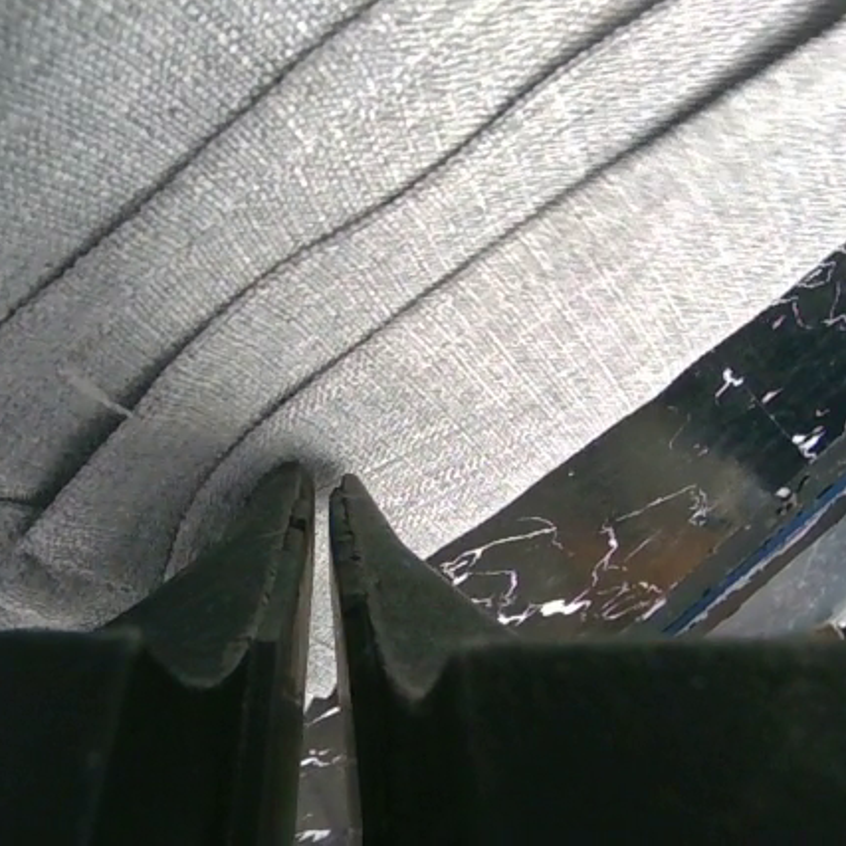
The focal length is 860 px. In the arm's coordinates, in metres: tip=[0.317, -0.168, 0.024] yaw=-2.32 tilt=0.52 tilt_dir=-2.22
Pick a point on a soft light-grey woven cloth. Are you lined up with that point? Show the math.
Soft light-grey woven cloth: at (64, 207)
Spot straight below the gripper: (295, 448)
Error right in the picture: about -0.027 m
Error up in the picture: about 0.062 m
Picture right, in the arm's axes = (cos(yaw), sin(yaw)) = (cos(-2.32), sin(-2.32)) = (-0.681, -0.732)
Picture up, in the arm's axes = (-sin(yaw), cos(yaw)) = (0.732, -0.681)
Move = error right * picture right + error up * picture up = -0.027 * (-0.681, -0.732) + 0.062 * (0.732, -0.681) = (0.064, -0.022) m
Goal = tip + move = (0.317, -0.168) + (0.064, -0.022) = (0.381, -0.190) m
Distance to move = sqrt(0.064^2 + (-0.022)^2) = 0.068 m
Lined up (within 0.02 m)? 0.068 >= 0.02, so no
